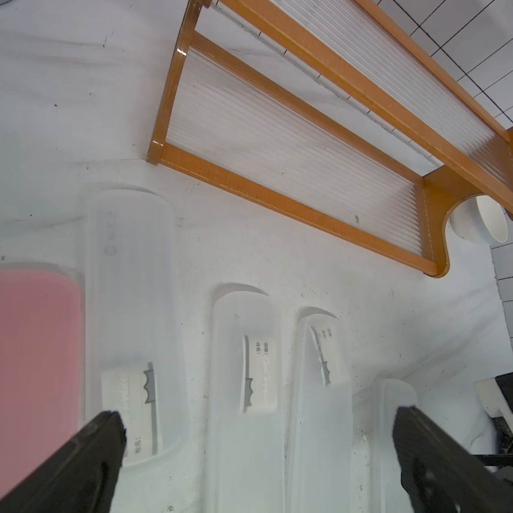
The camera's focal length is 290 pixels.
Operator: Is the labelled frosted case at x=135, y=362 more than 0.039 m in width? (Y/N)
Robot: Y.
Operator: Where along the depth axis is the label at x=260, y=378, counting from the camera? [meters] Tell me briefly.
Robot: Looks like 0.299 m.
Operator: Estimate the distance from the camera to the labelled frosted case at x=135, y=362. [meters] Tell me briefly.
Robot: Maybe 0.243 m.
